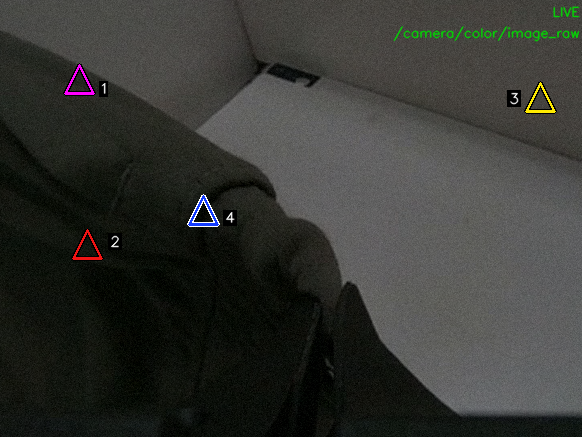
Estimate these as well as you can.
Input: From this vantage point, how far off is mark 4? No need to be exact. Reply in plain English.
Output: Roughly 15 centimetres from the viewpoint.
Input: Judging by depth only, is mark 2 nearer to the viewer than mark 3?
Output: yes
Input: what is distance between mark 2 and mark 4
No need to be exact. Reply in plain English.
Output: Roughly 5 centimetres in a straight line.
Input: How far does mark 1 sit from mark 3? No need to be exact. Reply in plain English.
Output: Approximately 74 centimetres.
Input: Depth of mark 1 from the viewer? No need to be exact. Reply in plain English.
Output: It's roughly 19 centimetres from the lens.
